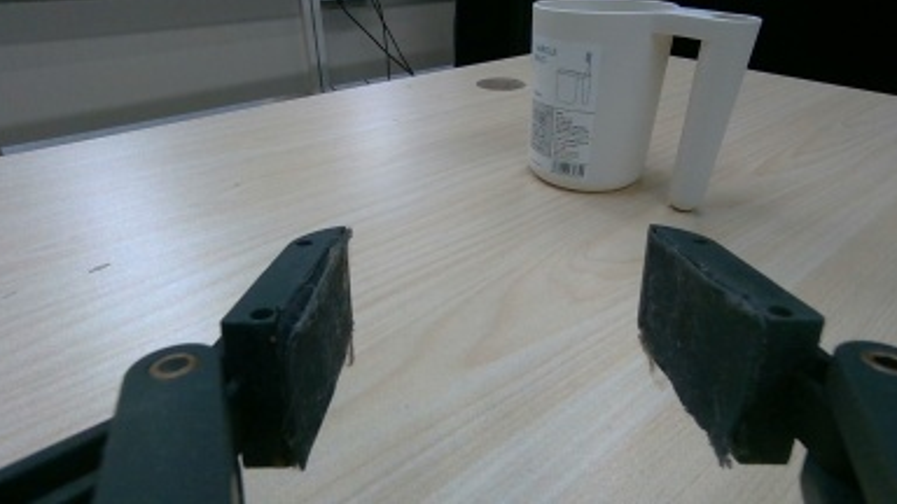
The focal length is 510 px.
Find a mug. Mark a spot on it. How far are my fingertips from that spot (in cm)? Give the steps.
Where the fingertips would meet: pixel (501, 257), depth ≈ 11.4 cm
Mug: pixel (592, 94), depth ≈ 26.0 cm
Ahead = object depth − fingertip depth = 26.0 − 11.4 = 14.6 cm
Right of the fingertips ≈ 5.9 cm
Down from the fingertips ≈ -7.4 cm
Total distance = √(ahead² + right² + down²) = √(14.6² + 5.9² + (-7.4)²) = 17.4 cm
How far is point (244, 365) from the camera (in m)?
0.07
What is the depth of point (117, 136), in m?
0.38
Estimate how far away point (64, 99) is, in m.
1.28
